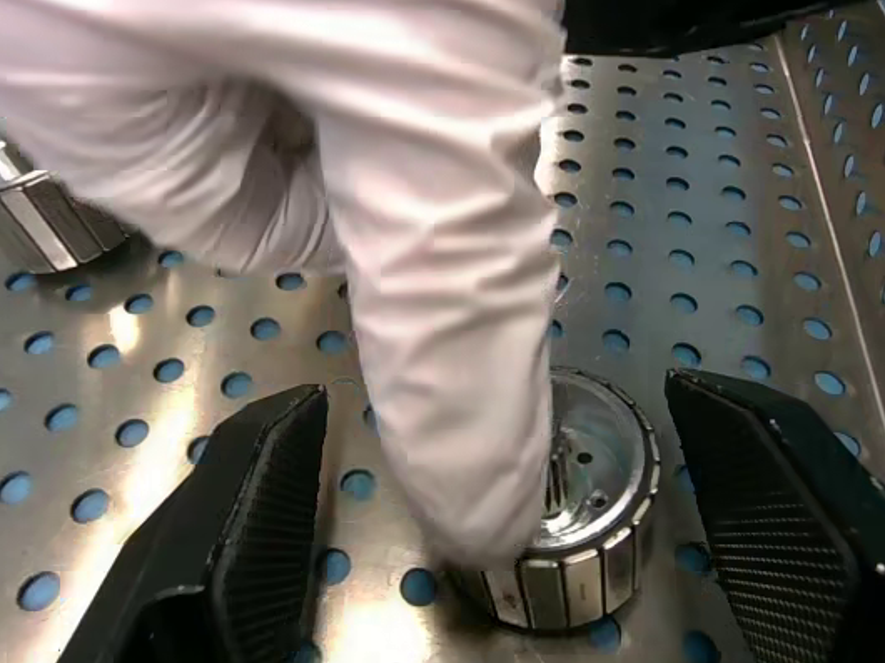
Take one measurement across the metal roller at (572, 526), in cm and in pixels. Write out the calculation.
True size ≈ 3.6 cm
Edges: (524, 626), (633, 403)
Size in the image = sqrt((633 - 524)^2 + (626 - 403)^2) = 248 px
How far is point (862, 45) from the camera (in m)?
0.17
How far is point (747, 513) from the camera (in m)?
0.08
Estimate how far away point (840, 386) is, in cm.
13.0
